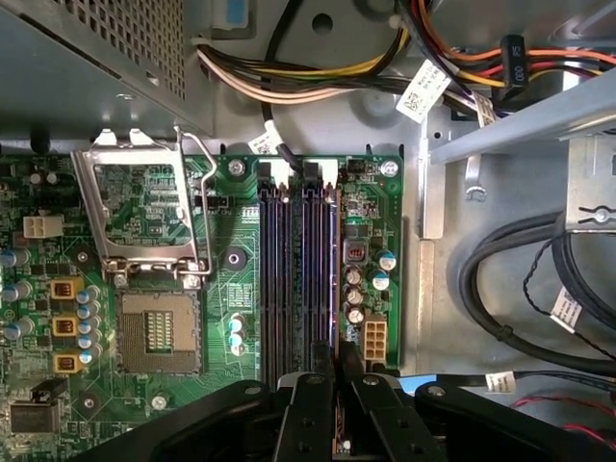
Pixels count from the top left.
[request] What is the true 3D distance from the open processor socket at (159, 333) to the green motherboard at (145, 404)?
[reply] 3.9 cm
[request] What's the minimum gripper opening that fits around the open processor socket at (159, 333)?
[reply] 4.0 cm
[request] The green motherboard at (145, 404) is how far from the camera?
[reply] 19.2 cm
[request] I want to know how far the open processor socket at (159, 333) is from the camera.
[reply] 18.8 cm
